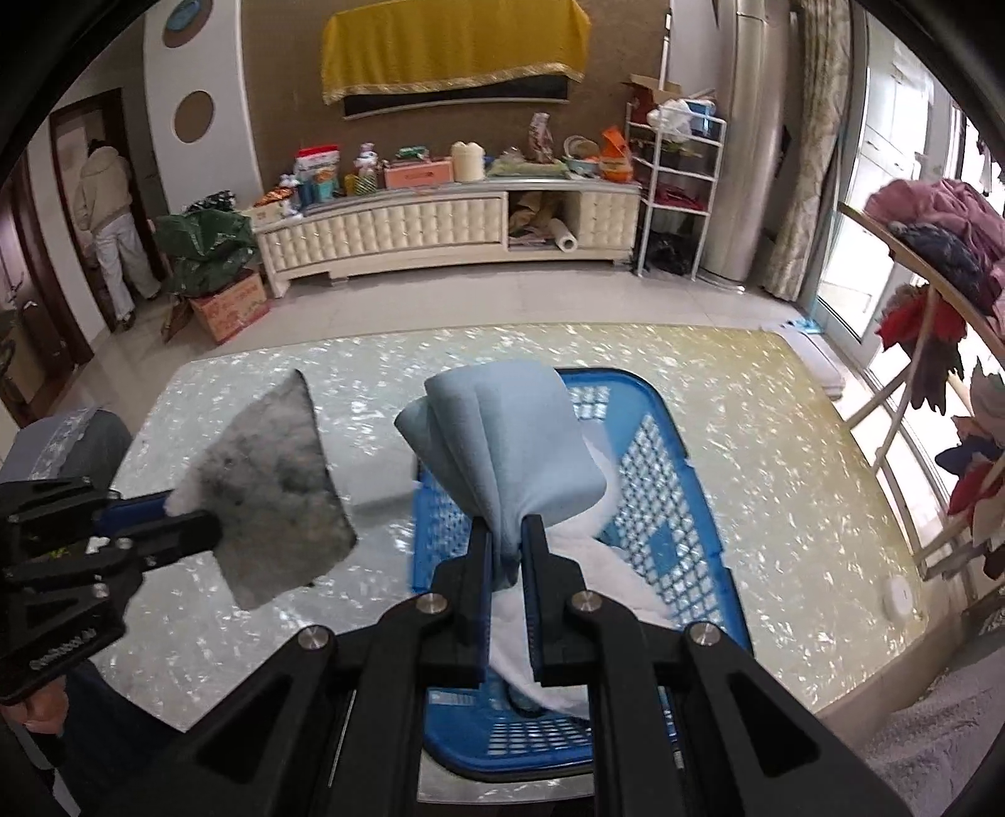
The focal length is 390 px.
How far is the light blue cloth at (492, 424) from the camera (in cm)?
12.6
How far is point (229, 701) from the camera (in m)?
0.041
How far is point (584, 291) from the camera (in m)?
1.468
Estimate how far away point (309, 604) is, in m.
0.289
